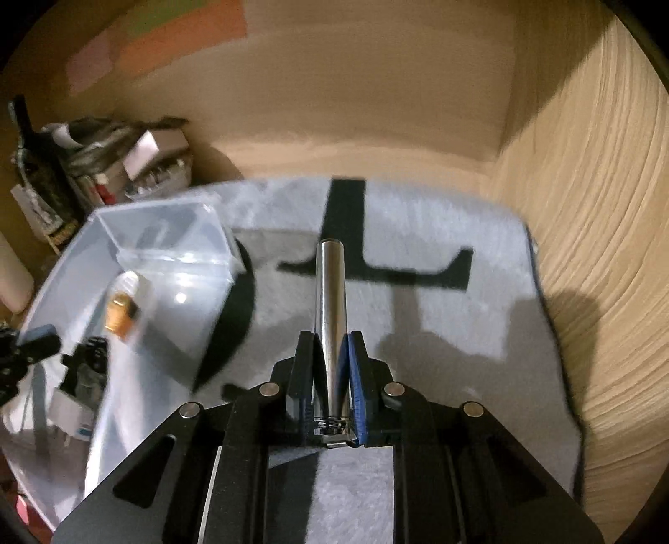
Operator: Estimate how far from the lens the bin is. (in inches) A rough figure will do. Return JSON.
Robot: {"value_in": 8}
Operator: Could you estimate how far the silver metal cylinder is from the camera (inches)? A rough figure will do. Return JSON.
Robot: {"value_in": 5}
